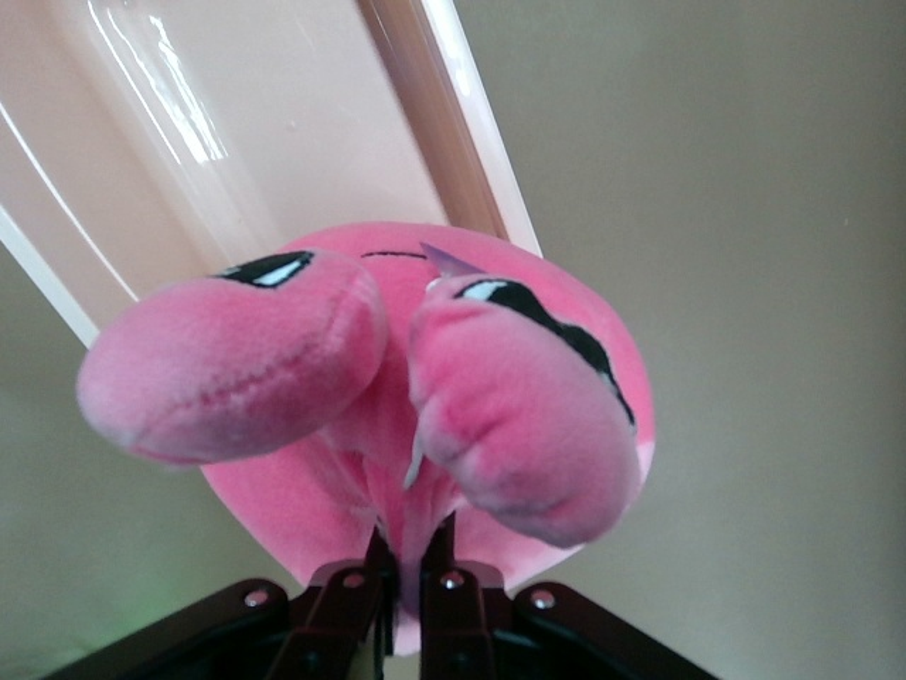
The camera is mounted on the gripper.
Q1. After trading the spots of the toy and the round ear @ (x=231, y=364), which way would the round ear have moved in the picture, right or left?
A1. right

Q2. If you subtract the horizontal image position of the toy from that of the round ear, measured from the left edge, is the result positive?
A2. no

